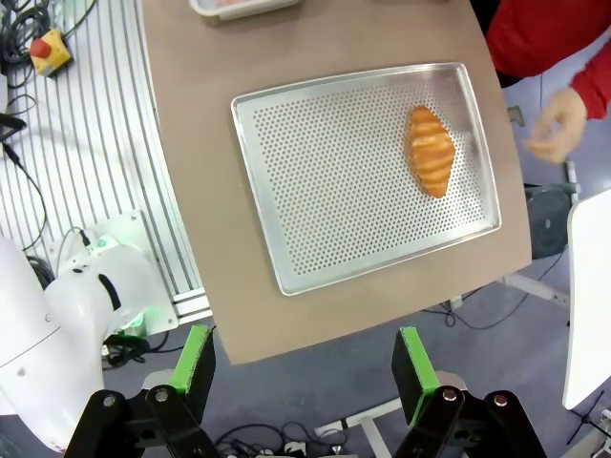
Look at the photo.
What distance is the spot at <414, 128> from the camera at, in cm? 50.0 centimetres, roughly.
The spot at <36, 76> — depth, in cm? The depth is 53.3 centimetres.
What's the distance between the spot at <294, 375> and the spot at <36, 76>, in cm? 149.8 centimetres
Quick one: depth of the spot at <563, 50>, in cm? Its depth is about 51.1 centimetres.
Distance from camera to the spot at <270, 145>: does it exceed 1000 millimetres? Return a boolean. false
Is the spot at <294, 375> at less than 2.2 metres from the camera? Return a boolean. true
